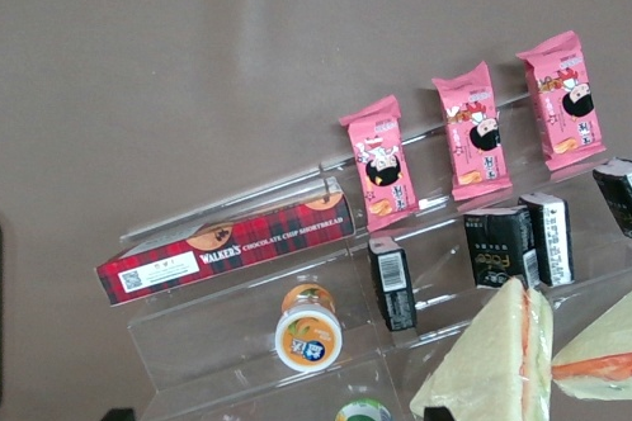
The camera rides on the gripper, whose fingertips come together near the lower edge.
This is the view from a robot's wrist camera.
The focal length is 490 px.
Q1. From the camera, how far is the sandwich located at (491, 379) in mm?
A1. approximately 361mm

Q2. What's the sideways correction so the jaws line up with the sandwich located at (491, 379) in mm?
A2. 139mm right

